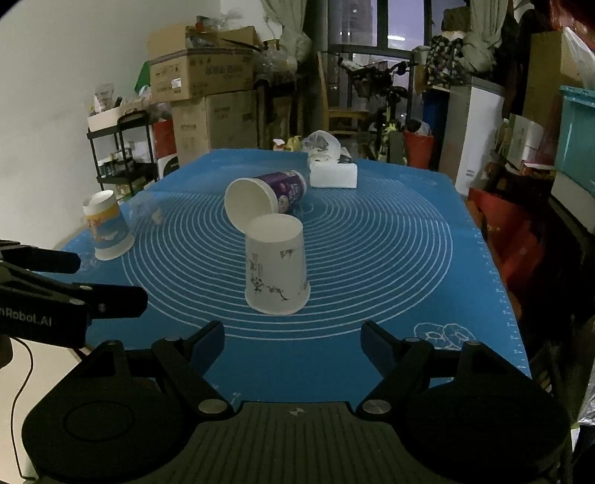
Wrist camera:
What is the distance between the camera and the spot at pixel column 456, row 107?
It's 1412mm away.
Distance from camera to the spot at pixel column 465, row 153: does it exceed 3000mm? Write 1 for yes and 0 for no.
0
By what amount is the spot at pixel column 512, row 289 deeper than the spot at pixel column 288, row 238?
Around 504mm, I think.
Camera-to-spot at pixel column 472, row 184 range?
1368mm from the camera.
Could you work out the distance between the spot at pixel column 288, row 238 and the spot at pixel column 472, row 184?
Estimated: 1597mm.
What's the z-distance of the spot at pixel column 121, row 234 from the camera?
Looks like 331mm.
What depth would a depth sensor at the camera report for the spot at pixel column 162, row 102?
The depth is 1087mm.
Give me the direct distance from the spot at pixel column 121, row 234 to the spot at pixel column 465, row 153.
That's roughly 1644mm.
